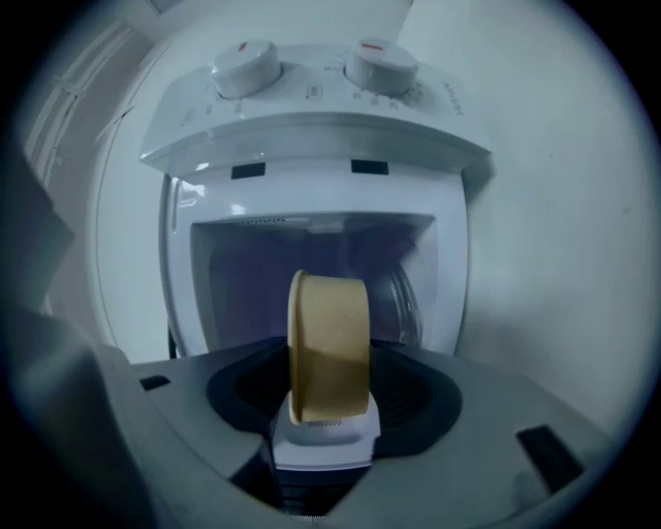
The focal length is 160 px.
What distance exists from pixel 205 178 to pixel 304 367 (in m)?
0.14

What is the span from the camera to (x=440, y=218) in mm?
95

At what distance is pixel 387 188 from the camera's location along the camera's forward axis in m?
0.09

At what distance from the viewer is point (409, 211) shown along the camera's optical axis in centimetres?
9.3

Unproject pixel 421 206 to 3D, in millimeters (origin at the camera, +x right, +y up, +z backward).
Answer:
(61, 38, -93)

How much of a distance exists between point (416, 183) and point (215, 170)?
0.454 ft

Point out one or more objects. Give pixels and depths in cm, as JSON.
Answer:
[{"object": "container", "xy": [328, 346], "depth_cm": 8.0}]

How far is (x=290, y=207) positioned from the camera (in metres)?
0.09

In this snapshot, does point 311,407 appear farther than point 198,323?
No

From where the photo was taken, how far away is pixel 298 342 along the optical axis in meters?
0.08

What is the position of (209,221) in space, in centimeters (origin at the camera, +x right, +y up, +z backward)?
(-8.5, 2.8, -9.0)

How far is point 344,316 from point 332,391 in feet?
0.15

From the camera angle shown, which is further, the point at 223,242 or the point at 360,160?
the point at 223,242

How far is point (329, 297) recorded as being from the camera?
0.293 ft

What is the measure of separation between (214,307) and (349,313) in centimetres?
11.1

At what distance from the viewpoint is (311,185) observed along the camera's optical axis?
9.0 centimetres

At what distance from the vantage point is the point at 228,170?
85mm

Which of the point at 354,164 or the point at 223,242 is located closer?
the point at 354,164
